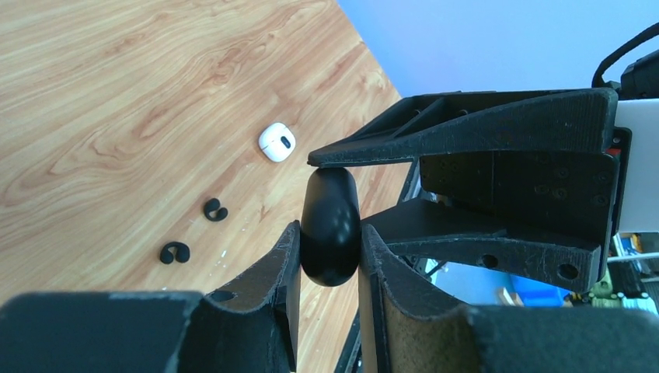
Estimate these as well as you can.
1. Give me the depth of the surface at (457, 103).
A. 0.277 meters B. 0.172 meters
B.
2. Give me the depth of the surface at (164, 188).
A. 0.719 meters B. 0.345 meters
B.
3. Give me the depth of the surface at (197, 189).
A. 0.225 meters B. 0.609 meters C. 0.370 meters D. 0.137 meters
C.
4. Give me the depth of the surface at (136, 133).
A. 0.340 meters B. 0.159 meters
A.
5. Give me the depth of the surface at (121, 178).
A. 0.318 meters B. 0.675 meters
A.
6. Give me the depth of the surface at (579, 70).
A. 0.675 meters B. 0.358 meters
A.
